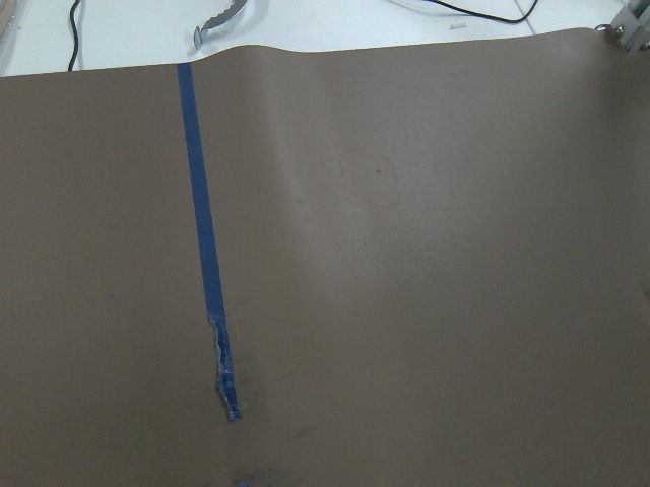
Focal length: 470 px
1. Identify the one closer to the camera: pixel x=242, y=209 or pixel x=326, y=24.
pixel x=242, y=209
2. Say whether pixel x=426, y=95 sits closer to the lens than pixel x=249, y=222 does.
nope
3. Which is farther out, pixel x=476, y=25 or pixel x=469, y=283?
pixel x=476, y=25
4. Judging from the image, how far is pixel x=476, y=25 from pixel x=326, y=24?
approx. 7.1 inches
